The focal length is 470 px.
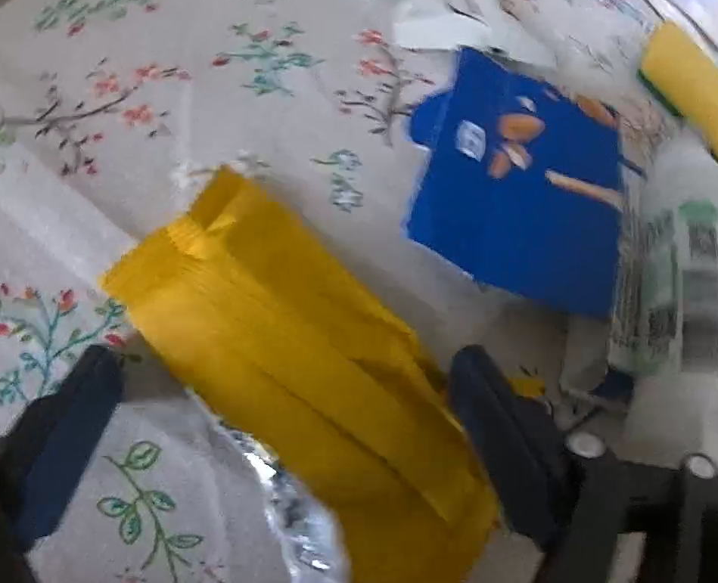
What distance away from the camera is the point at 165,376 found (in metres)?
0.114

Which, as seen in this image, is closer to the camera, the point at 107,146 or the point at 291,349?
the point at 291,349

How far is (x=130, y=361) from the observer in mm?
113

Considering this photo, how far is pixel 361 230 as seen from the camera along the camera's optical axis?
0.143 metres

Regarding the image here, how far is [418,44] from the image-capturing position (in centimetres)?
16.0

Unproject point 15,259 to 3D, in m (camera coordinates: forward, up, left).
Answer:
(0.111, 0.007, 0.101)

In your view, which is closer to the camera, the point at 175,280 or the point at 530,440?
the point at 530,440

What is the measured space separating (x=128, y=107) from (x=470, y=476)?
15.6cm

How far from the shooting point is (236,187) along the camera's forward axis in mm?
123

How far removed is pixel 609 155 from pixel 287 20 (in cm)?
13.9

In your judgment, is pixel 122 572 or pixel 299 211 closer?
pixel 122 572

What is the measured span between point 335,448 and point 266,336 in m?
0.030

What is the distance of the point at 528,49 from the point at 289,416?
6.75 inches

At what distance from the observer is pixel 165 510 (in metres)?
0.103

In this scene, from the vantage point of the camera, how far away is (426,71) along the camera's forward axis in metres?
0.174

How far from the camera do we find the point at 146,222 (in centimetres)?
12.6

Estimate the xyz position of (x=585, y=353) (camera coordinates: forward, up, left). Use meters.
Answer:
(0.140, -0.022, -0.075)

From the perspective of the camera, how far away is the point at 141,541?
0.098m

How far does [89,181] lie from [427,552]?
0.144 m

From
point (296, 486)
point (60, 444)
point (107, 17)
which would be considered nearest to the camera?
point (60, 444)

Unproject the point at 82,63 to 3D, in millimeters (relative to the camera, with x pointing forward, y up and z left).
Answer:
(138, 85, 103)

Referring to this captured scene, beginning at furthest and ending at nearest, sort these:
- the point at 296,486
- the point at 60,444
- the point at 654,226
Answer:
1. the point at 654,226
2. the point at 296,486
3. the point at 60,444

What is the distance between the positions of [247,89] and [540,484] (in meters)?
0.150
